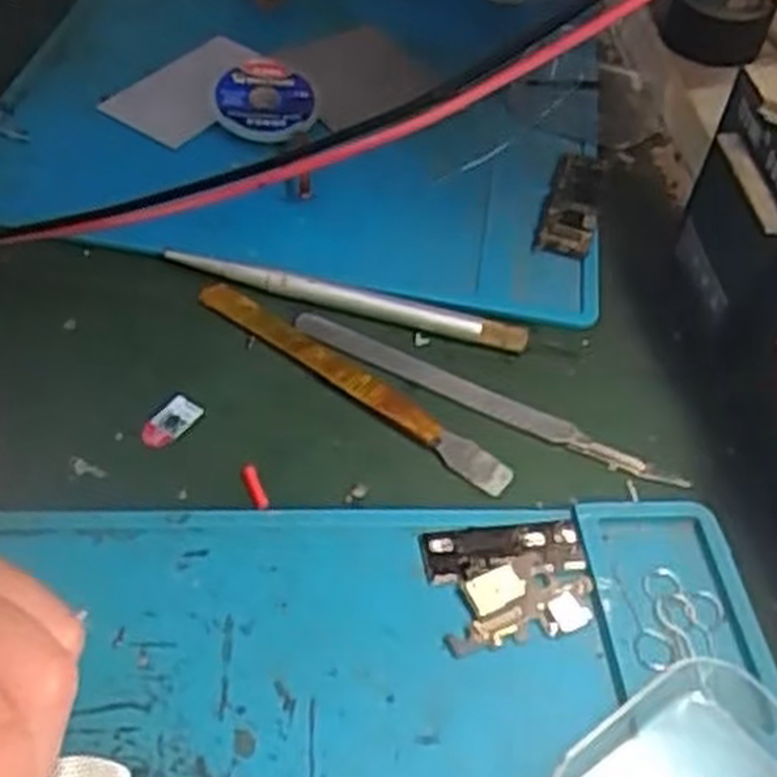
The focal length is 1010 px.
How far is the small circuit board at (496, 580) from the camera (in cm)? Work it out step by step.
Edges: (428, 581), (583, 550)
Physical span ≈ 4.2 cm
Apparent span = sqrt((583 - 428)^2 + (581 - 550)^2) = 158 px
Depth = focal length * physical span / apparent span = 1010 * 4.2 / 158 = 26.8 cm
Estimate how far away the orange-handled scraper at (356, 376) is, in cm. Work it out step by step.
Edges: (205, 284), (508, 486)
Physical span ≈ 11.6 cm
Apparent span = sqrt((508 - 205)^2 + (486 - 284)^2) = 364 px
Depth = focal length * physical span / apparent span = 1010 * 11.6 / 364 = 32.2 cm
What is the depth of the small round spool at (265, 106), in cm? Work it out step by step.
Edges: (212, 101), (316, 101)
Physical span ≈ 4.3 cm
Apparent span = 316 - 212 = 104 px
Depth = focal length * physical span / apparent span = 1010 * 4.3 / 104 = 41.8 cm
